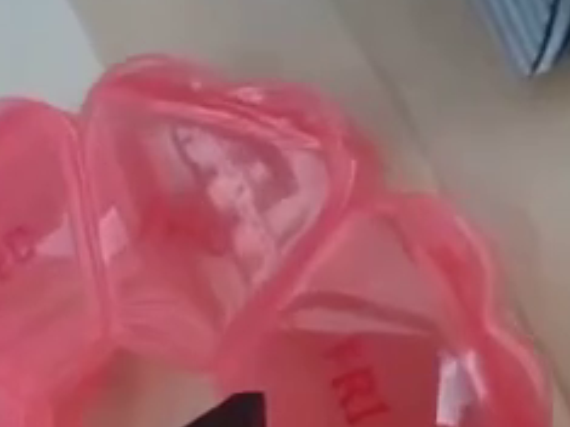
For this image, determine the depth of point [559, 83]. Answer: It's about 0.115 m away.
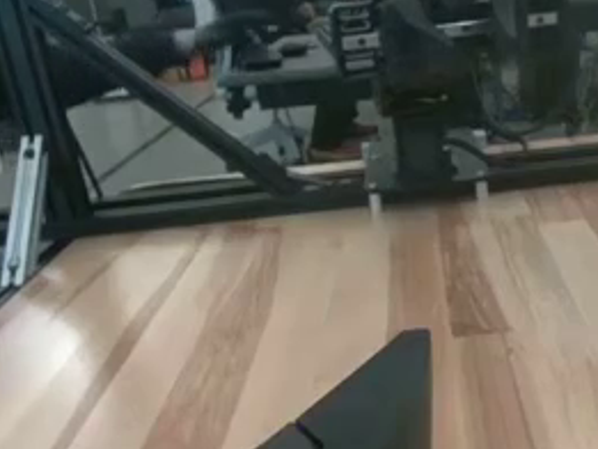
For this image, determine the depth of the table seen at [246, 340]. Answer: It's about 0.533 m away.
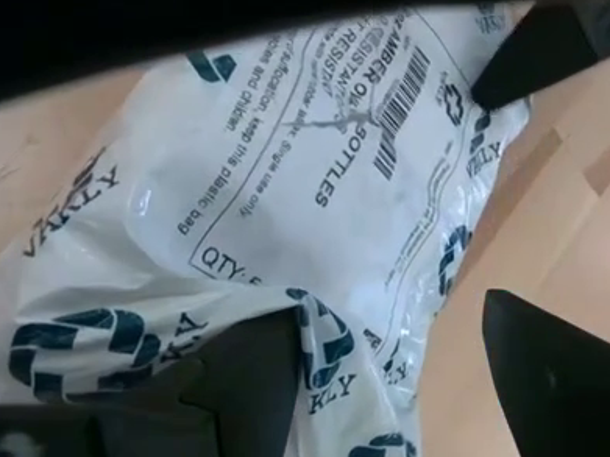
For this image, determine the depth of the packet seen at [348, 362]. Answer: It's about 0.112 m away.
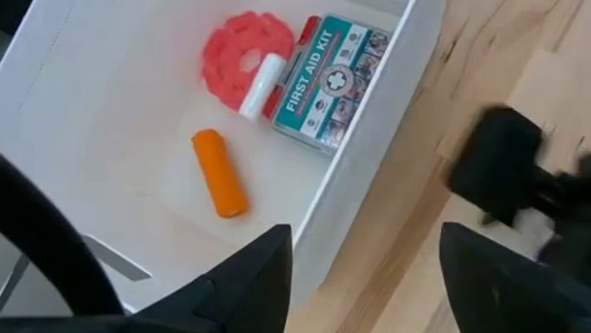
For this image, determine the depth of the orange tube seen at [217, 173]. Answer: It's about 0.478 m away.
